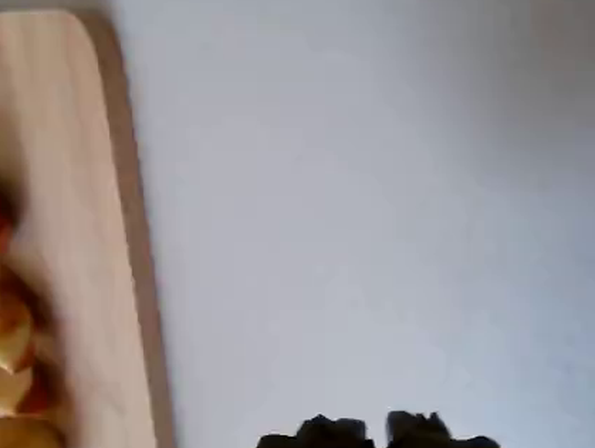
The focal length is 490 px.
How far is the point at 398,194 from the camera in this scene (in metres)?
0.120

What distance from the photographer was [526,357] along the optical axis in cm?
11.8

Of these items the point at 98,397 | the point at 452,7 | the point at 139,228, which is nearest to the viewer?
the point at 452,7

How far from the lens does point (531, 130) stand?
4.01 inches

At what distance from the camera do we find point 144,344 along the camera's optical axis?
0.184 m

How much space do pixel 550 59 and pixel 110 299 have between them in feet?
0.527

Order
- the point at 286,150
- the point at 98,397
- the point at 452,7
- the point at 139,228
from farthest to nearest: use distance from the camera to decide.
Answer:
the point at 98,397, the point at 139,228, the point at 286,150, the point at 452,7

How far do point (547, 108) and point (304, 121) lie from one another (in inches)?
2.12

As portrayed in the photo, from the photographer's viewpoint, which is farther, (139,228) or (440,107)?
(139,228)

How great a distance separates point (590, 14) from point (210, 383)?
6.20 inches

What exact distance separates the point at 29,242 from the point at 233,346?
0.104m

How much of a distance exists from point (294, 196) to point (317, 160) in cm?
1.3

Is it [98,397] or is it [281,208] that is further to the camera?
[98,397]

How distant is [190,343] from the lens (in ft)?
0.595

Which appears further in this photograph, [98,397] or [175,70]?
[98,397]

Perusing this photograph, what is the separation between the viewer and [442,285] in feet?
0.402

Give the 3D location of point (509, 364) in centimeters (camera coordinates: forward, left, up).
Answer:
(12.1, -5.0, -3.3)

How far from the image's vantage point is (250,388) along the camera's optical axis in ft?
0.565

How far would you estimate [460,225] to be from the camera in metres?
0.115

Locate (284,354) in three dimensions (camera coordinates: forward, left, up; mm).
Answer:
(158, 4, -42)

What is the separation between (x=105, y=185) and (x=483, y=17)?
0.403 ft

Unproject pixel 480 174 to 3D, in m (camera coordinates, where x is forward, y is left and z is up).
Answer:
(0.109, -0.039, 0.011)

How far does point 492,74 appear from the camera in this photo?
0.334 feet
